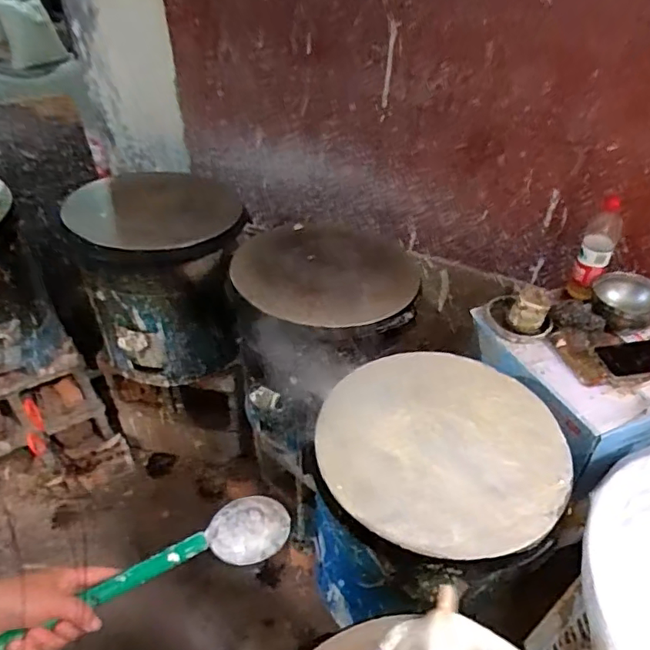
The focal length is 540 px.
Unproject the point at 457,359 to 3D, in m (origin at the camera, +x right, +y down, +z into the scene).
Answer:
(0.232, 0.060, 0.912)

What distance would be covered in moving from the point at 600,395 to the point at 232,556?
0.700 metres

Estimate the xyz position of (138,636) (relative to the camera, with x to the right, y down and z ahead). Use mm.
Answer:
(-442, 740, 1248)

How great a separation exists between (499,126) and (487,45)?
0.177 m

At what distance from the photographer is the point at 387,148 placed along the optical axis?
155.2 cm

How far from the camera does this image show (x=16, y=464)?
145.2cm

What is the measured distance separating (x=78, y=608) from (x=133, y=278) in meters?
0.789

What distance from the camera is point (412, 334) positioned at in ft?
5.640

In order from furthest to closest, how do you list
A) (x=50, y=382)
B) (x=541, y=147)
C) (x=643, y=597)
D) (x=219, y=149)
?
(x=219, y=149)
(x=50, y=382)
(x=541, y=147)
(x=643, y=597)

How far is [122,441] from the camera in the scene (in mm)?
1630

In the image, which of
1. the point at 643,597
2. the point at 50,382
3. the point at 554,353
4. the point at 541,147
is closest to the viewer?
the point at 643,597

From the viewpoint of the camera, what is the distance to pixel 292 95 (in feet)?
5.312

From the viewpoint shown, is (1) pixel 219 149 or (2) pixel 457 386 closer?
(2) pixel 457 386

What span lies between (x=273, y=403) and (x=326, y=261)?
32.1cm

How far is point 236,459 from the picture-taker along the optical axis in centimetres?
164.6

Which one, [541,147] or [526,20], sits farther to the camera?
[541,147]

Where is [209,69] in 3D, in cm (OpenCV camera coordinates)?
(-31.0, -69.0, 156.0)

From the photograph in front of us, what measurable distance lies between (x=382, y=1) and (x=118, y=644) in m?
1.630

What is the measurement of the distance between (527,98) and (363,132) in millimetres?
471

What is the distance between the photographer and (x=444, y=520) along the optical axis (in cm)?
66.9

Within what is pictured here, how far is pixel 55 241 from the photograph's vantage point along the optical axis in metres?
1.126

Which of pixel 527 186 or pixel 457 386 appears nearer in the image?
pixel 457 386

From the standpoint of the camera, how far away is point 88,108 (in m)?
1.634
